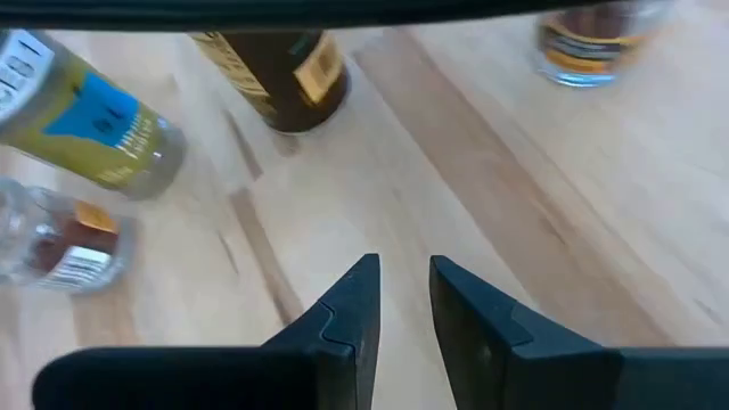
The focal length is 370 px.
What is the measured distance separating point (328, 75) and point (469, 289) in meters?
0.115

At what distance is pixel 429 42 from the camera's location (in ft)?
0.592

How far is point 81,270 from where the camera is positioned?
0.157 meters

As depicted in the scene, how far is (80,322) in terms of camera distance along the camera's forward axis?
17.0 cm

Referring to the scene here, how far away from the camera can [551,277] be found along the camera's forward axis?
0.135m

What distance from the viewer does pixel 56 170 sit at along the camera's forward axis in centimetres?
20.6

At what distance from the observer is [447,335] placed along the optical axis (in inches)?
3.45

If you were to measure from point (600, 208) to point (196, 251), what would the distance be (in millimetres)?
172

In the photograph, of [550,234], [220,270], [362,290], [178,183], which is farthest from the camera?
[178,183]

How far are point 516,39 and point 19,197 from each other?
216 millimetres

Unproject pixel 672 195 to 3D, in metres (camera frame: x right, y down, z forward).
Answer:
(0.112, -0.004, 0.135)

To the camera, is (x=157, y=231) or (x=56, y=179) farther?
(x=56, y=179)

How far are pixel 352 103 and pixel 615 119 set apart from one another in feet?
0.371

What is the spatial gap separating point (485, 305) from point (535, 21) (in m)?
0.155

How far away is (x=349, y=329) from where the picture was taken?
6.3 cm

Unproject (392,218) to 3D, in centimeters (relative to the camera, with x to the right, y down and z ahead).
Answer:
(0.9, 0.5, 15.5)

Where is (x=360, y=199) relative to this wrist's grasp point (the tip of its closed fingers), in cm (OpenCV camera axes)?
(-1.5, -2.2, 5.2)

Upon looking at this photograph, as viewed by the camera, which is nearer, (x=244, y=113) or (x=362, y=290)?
(x=362, y=290)

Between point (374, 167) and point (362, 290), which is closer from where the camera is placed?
point (362, 290)

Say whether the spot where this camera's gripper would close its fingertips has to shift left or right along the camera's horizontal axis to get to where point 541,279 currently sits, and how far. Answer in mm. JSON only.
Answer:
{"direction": "right", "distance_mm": 52}

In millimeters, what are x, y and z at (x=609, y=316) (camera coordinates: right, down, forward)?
(83, 38, 127)

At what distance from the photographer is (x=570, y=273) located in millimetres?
134

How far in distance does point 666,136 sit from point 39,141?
0.235 m

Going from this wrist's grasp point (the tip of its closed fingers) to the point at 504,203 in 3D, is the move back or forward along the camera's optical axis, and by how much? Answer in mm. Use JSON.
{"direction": "forward", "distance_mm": 38}

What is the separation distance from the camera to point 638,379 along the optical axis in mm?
35

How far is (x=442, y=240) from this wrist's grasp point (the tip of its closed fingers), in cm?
4.3

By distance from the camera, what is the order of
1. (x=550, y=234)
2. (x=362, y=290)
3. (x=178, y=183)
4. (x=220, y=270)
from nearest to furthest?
(x=362, y=290) → (x=550, y=234) → (x=220, y=270) → (x=178, y=183)
